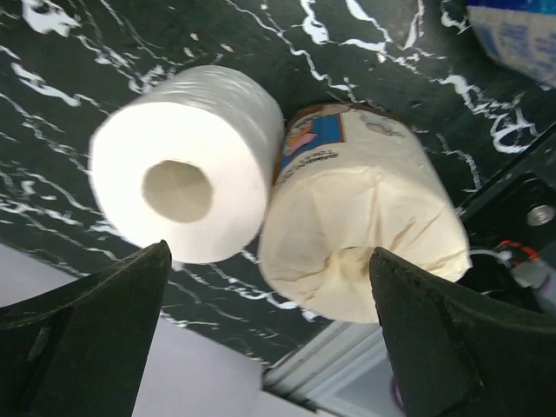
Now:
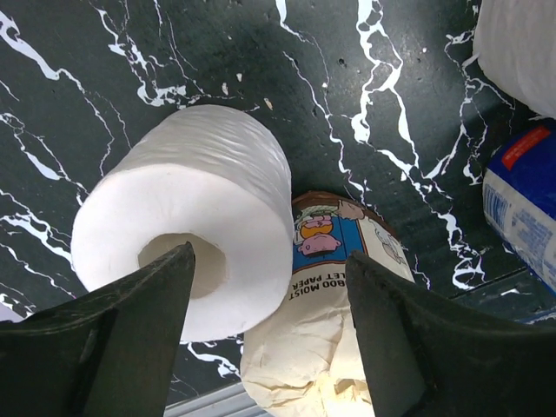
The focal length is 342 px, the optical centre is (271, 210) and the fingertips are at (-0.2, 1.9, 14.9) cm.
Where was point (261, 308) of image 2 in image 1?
[254, 218]
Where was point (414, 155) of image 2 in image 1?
[381, 31]
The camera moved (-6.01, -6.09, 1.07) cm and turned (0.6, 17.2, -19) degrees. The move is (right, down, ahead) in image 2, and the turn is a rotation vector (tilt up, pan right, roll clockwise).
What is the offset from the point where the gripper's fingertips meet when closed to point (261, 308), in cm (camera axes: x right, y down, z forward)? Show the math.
Match in image 1: (254, 218)
Lens distortion: small
Without the rotation = (254, 218) rotated by (-0.6, -17.2, 19) degrees = (146, 198)
Shift in x = 146 − 261 = -115 px
Pixels from centre = 146 − 271 = -125 px
Depth = (focal length × move right − pixels from centre × move ahead) / shift = (342 × (-6.01) − (-125) × 1.07) / (-115) = (-2055.42 − (-133.75)) / (-115) = -1921.67 / (-115) = 16.7 cm
Right of the camera = (x − centre x) × depth / focal length = (261 − 271) × 16.7 / 342 = -0.5 cm
Down from the camera = (y − centre y) × depth / focal length = (308 − 210) × 16.7 / 342 = 4.8 cm
Offset = (right, down, depth) − fingertips = (-0.5, 4.8, 16.7) − (-0.2, 1.9, 14.9) = (-0.3, 2.9, 1.8) cm
Would the fingertips close on that exact spot? no
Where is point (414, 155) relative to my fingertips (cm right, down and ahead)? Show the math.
Match in image 1: (381, 31)
Lens distortion: small
Without the rotation = (381, 31) rotated by (-0.6, -17.2, 19) degrees = (323, 74)
Shift in x = 323 − 414 = -91 px
Pixels from centre = 323 − 271 = 52 px
Depth = (focal length × move right − pixels from centre × move ahead) / shift = (342 × (-6.01) − 52 × 1.07) / (-91) = (-2055.42 − 55.64) / (-91) = -2111.06 / (-91) = 23.2 cm
Right of the camera = (x − centre x) × depth / focal length = (414 − 271) × 23.2 / 342 = 9.7 cm
Down from the camera = (y − centre y) × depth / focal length = (155 − 210) × 23.2 / 342 = -3.7 cm
Offset = (right, down, depth) − fingertips = (9.7, -3.7, 23.2) − (-0.2, 1.9, 14.9) = (9.9, -5.6, 8.3) cm
Would the fingertips close on that exact spot? no
